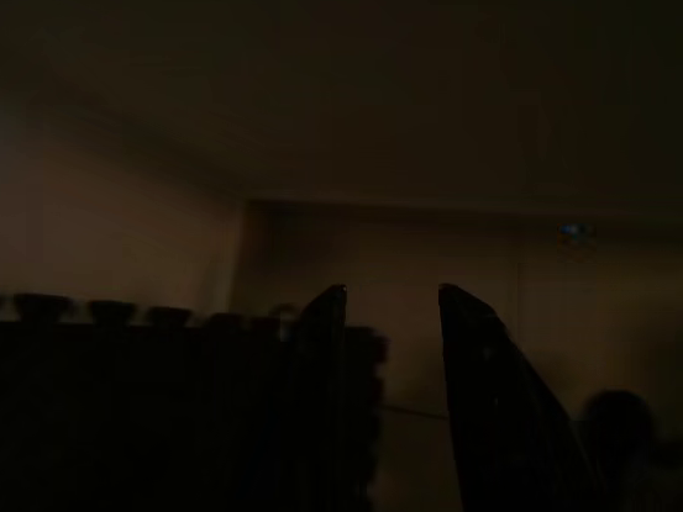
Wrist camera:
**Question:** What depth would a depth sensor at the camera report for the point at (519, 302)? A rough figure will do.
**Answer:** 654 millimeters

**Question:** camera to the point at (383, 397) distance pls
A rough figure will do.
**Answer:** 684 millimeters

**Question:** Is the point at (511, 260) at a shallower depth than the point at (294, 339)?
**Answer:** No

